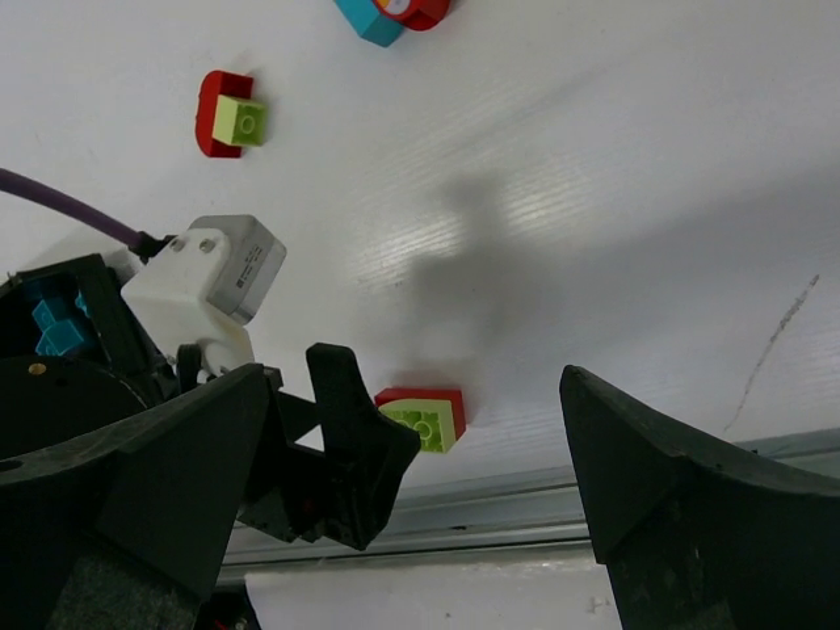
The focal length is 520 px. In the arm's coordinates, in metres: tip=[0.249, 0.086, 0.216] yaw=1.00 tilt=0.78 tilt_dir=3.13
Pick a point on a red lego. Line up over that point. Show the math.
Red lego: pixel (219, 84)
Where the gripper would land: (572, 276)
Error right in the image ~ -0.251 m
Error up in the image ~ 0.126 m
Image right, in the arm's axes = (cos(yaw), sin(yaw)) = (cos(1.00), sin(1.00)) = (0.540, 0.841)
Image up, in the arm's axes = (-sin(yaw), cos(yaw)) = (-0.841, 0.540)
Move = error right * image right + error up * image up = -0.251 * (0.540, 0.841) + 0.126 * (-0.841, 0.540) = (-0.242, -0.143) m
Goal = tip + move = (0.249, 0.086) + (-0.242, -0.143) = (0.007, -0.057) m
Distance to move = sqrt((-0.242)**2 + (-0.143)**2) = 0.281 m
Lined up before the move (within 0.02 m)? 0.281 >= 0.02, so no
